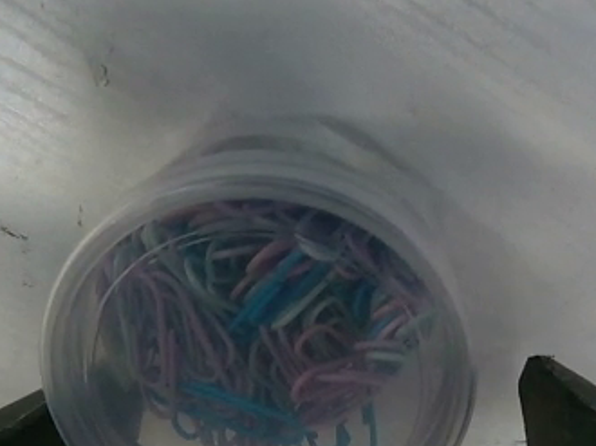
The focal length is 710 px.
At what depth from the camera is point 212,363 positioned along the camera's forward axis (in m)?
0.126

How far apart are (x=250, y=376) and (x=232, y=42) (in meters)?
0.060

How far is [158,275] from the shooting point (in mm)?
122

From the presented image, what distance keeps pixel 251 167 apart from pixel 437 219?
41 millimetres

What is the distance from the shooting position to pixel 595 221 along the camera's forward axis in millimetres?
143

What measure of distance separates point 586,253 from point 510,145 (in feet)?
0.100

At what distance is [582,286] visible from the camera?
149 millimetres

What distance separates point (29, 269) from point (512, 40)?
0.339 ft

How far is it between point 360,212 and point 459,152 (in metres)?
0.028

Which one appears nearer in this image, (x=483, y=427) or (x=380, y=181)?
(x=380, y=181)

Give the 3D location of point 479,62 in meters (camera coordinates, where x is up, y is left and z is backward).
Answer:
(0.030, -0.034, -0.132)

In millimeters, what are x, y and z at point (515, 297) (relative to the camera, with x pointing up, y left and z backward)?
(-16, -47, -150)

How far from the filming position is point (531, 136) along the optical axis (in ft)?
0.449

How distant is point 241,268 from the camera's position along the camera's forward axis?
4.80 inches

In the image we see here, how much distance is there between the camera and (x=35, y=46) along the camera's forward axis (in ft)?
0.427

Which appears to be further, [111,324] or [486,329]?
[486,329]

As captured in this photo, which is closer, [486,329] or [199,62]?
[199,62]

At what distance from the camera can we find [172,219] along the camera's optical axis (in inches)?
4.72

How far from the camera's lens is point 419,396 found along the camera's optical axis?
0.135m

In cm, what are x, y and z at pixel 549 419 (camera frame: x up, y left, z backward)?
(-3.6, -4.7, -12.5)

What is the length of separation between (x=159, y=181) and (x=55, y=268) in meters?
0.032
